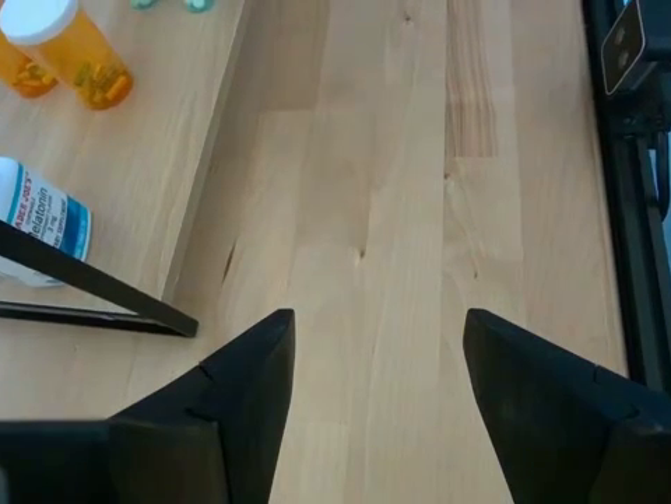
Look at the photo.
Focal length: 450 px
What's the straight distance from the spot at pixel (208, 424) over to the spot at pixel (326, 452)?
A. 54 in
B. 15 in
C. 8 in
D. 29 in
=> C
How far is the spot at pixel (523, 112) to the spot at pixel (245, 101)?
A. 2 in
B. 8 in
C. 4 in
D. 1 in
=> B
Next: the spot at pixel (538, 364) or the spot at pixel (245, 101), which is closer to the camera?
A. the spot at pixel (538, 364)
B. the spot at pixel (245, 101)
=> A
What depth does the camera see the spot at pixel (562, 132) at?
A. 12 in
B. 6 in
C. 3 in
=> A
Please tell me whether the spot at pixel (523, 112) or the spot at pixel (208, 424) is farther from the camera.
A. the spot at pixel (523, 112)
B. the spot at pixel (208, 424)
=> A
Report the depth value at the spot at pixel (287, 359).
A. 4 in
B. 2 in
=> A
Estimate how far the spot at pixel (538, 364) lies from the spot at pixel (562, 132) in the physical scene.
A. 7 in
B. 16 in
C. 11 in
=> C
